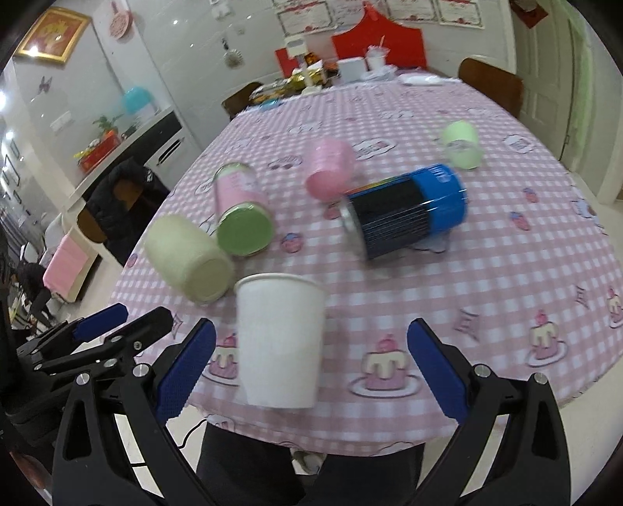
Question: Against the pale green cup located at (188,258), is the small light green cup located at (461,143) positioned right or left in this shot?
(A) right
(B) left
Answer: A

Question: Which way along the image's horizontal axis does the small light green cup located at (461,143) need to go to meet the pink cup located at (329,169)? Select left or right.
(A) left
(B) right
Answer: A

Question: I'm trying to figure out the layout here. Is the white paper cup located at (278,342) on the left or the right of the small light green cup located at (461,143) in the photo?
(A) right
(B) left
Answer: B

